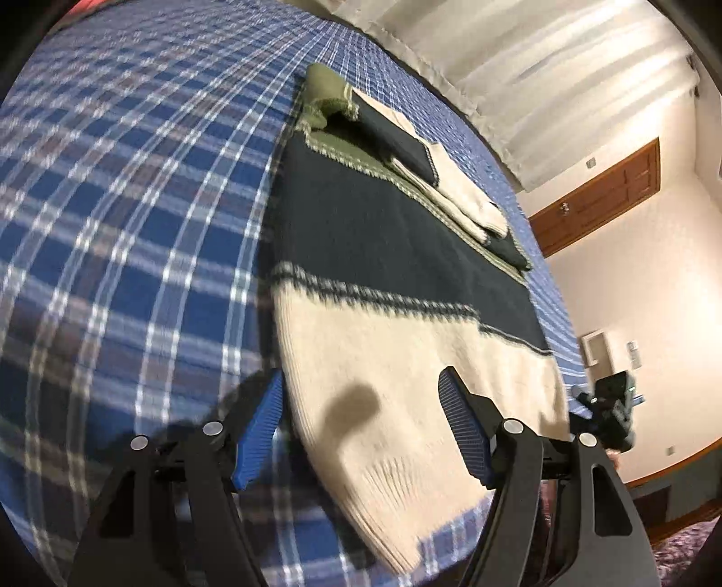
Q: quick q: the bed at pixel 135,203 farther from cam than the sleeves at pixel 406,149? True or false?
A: false
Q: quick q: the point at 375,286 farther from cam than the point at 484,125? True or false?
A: false
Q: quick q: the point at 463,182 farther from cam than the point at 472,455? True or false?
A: true
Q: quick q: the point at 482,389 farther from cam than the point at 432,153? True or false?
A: false
